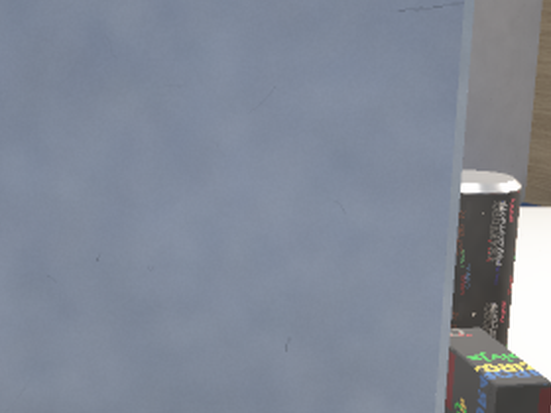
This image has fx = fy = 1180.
I want to know how far pixel (61, 191) is from pixel (199, 136). Measure in cm. Leave out the unit.
Answer: 4.1
For this image, determine the depth of pixel (382, 360). Measure in cm. Leave out the unit.
Answer: 33.0
What's the depth of pixel (262, 150) in this frame? Measure in cm. Leave out the unit.
Answer: 31.8
how far is pixel (317, 201) from pixel (262, 150) in real life
Measure in cm. Leave out the unit.
Answer: 2.0
How far would I have to move to get from pixel (382, 360) to pixel (367, 278) in a straight line? Measure in cm. Leave out the unit.
Answer: 2.4
